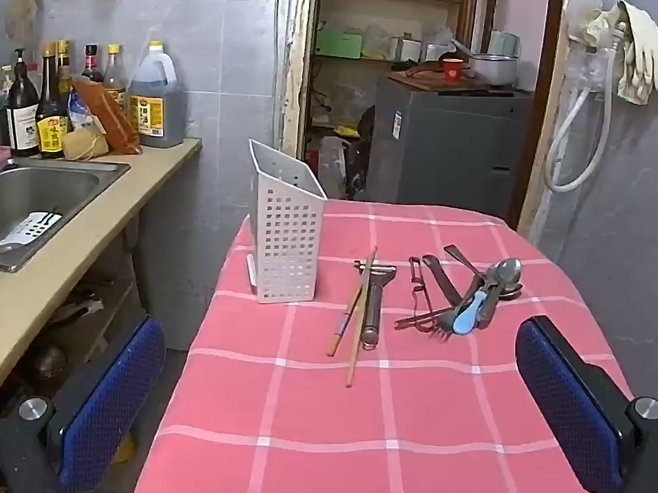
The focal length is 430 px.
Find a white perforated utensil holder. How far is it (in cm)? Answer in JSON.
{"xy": [288, 198], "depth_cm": 43.9}
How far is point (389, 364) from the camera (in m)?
0.40
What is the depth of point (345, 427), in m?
0.32
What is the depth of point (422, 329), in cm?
46.2
